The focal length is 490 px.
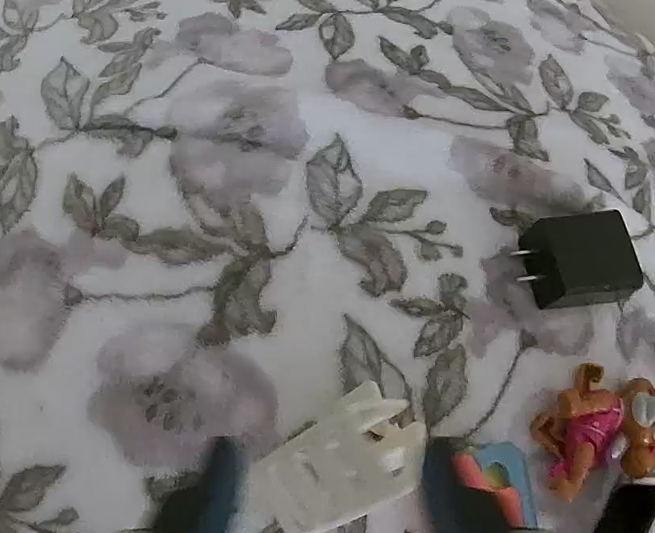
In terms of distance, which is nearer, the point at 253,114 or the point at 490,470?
the point at 490,470

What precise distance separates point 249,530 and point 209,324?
0.264 feet

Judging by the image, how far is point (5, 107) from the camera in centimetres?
21.1

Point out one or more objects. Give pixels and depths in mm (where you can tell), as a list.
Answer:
- bed (185, 111): 220 mm
- white plastic clip (340, 470)

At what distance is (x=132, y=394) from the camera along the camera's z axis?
0.563 feet

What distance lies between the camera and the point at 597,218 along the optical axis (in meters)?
0.212

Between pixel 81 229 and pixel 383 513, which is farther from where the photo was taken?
pixel 81 229

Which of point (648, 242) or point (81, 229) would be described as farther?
point (648, 242)

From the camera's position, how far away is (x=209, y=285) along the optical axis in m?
0.194

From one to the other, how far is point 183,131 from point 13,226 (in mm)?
90

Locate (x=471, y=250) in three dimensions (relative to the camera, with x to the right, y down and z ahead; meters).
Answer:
(0.067, -0.008, 0.222)

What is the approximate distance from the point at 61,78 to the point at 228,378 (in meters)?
0.183

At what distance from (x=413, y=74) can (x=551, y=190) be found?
10.0 cm

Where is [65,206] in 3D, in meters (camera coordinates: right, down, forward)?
(-0.116, -0.029, 0.196)

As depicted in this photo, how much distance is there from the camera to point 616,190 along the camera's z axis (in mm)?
258

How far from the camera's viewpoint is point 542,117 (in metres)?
0.269

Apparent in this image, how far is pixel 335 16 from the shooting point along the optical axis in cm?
27.1

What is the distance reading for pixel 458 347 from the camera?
20.2 cm
